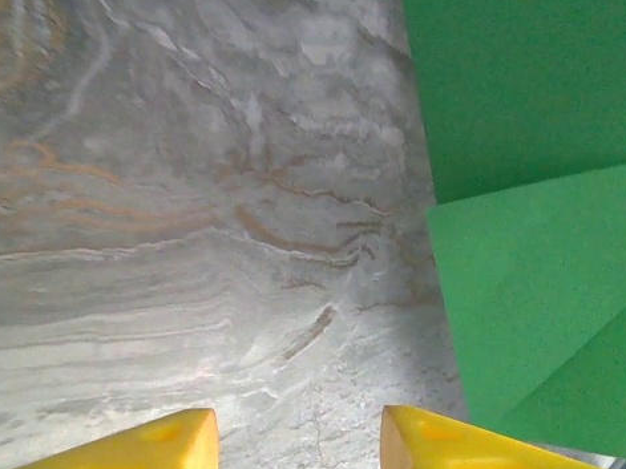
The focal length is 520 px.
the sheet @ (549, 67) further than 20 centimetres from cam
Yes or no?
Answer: No
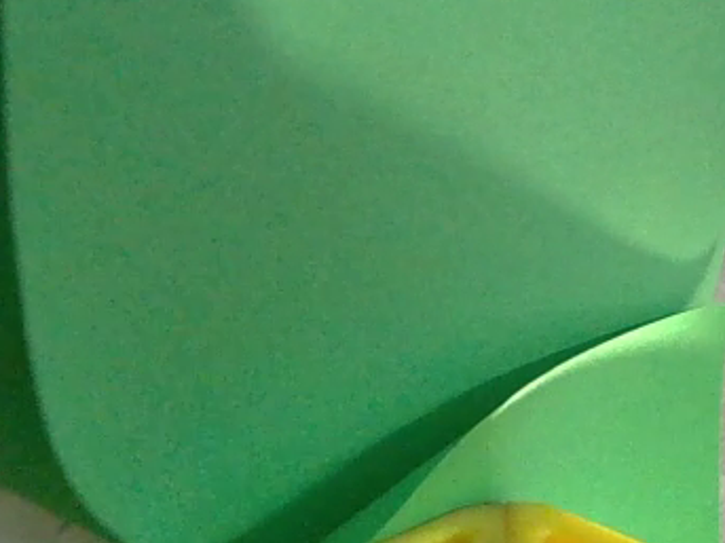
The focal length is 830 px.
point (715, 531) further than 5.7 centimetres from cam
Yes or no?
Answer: Yes
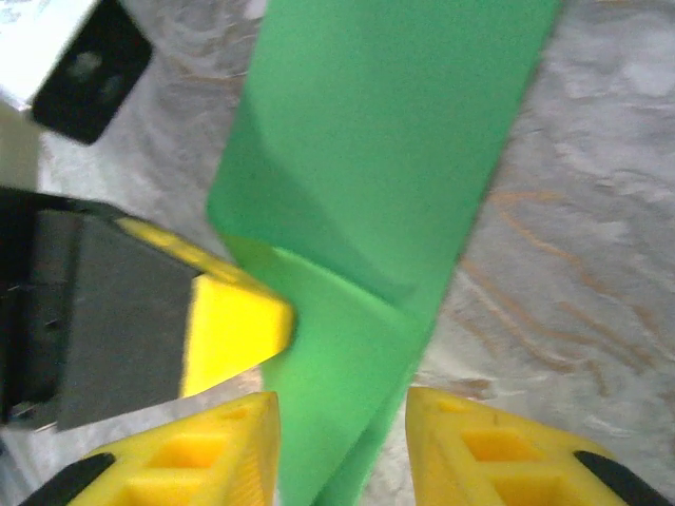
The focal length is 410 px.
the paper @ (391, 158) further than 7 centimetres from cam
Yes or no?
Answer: Yes
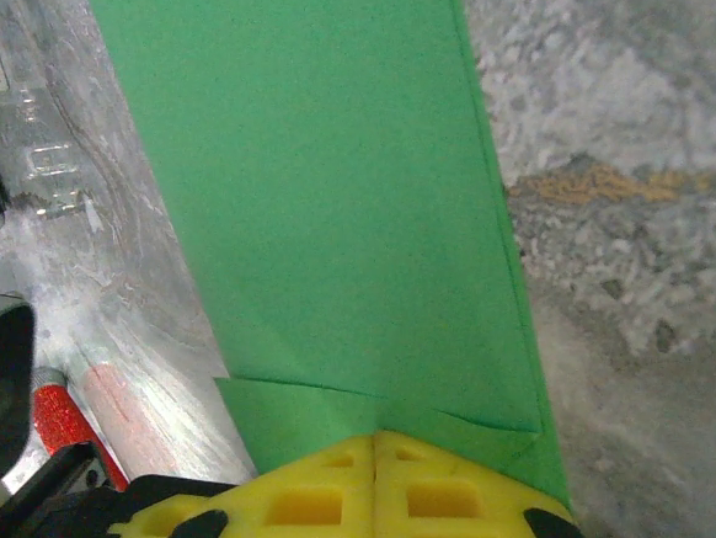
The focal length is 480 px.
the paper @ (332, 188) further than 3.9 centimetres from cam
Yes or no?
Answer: Yes
